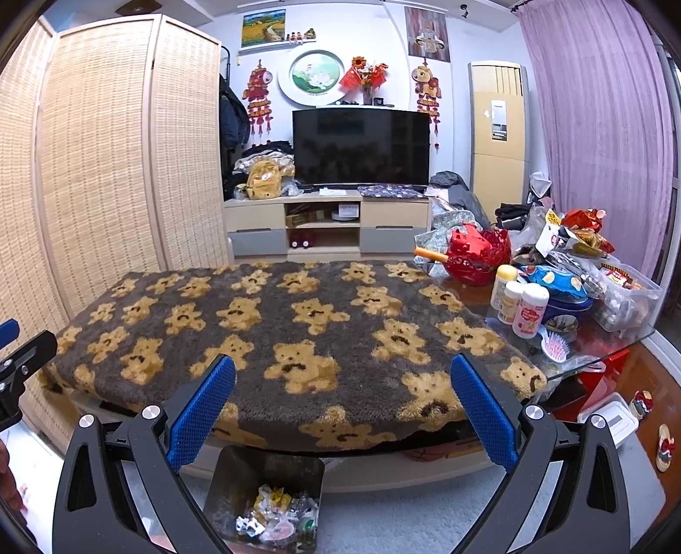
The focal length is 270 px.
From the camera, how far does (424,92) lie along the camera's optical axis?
5.932ft

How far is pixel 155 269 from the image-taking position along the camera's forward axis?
88.3 centimetres

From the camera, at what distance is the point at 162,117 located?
0.734m

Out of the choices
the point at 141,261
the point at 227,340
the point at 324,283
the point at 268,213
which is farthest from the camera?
the point at 268,213

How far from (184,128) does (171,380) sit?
1057 millimetres

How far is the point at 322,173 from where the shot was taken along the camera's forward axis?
6.447 ft

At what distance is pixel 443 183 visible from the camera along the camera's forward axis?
6.122 feet

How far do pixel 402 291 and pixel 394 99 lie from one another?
1.974 meters

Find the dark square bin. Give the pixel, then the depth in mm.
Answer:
[265, 500], 410 mm

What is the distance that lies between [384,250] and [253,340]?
147.0cm

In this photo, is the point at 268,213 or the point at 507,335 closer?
the point at 507,335

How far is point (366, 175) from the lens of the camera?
77.97 inches

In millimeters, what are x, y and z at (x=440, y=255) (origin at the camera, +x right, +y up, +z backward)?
(267, 59, -677)

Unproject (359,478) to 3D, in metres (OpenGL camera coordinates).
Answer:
(0.045, -0.469, -0.495)

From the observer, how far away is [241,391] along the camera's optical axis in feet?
1.148

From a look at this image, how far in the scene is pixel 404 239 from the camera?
1.794m

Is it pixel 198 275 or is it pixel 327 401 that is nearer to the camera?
pixel 327 401

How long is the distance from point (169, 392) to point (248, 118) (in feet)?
7.091
